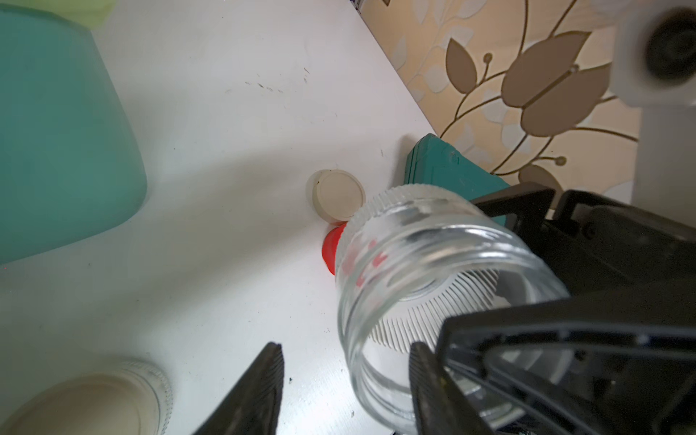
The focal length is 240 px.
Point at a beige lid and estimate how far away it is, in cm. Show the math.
Position in the image: (337, 194)
Endpoints: (318, 214), (353, 176)
Size in pixels = √((353 − 318)² + (214 − 176)²) = 52 px
Real size ≈ 8.0 cm
Distance from the camera = focal length × real size ÷ size in pixels = 240 × 8.0 ÷ 52 = 36.9 cm
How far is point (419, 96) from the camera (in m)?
0.612
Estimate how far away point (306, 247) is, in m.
0.325
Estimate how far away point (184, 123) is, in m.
0.315
